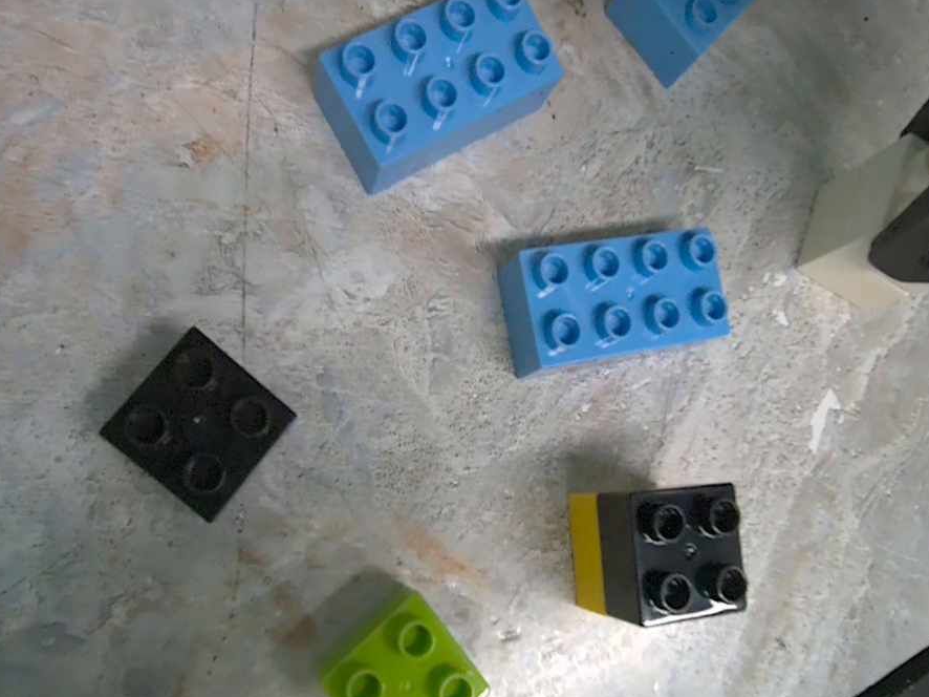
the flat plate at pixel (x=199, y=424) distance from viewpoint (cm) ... 16.6
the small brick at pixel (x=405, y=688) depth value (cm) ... 17.4
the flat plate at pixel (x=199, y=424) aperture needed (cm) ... 3.2
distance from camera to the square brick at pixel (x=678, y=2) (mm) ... 220
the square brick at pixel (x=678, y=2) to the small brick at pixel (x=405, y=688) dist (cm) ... 20.5
